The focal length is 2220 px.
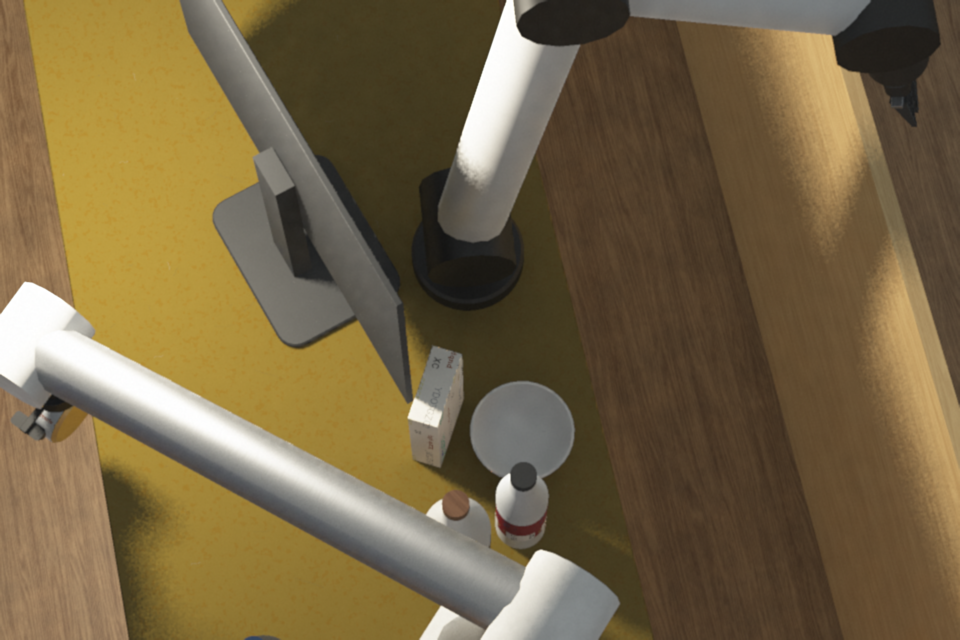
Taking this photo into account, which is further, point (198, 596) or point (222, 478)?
point (198, 596)

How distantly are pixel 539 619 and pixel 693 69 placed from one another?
170.4 centimetres

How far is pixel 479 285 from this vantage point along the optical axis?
2.708m

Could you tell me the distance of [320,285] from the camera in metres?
2.761

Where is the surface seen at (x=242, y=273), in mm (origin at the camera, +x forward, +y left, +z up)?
(2768, 297, 58)

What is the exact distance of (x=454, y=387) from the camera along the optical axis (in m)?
2.581

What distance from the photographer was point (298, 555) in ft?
8.725

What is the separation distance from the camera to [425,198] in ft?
8.736

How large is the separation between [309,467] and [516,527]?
19.52 inches

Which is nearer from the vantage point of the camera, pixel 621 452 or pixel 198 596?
pixel 198 596

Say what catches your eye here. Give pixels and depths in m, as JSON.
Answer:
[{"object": "bowl", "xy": [522, 428], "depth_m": 2.706}, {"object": "monitor", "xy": [293, 208], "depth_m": 2.570}]

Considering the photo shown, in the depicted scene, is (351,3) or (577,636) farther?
(351,3)

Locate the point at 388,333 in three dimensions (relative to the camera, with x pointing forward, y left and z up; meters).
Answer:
(2.418, 0.100, -0.015)

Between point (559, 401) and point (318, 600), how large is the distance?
0.374m

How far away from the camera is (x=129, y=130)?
2.841 meters

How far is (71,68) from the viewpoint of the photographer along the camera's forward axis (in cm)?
287.0

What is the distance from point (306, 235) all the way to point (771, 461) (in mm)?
922

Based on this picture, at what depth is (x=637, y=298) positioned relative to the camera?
3429 mm
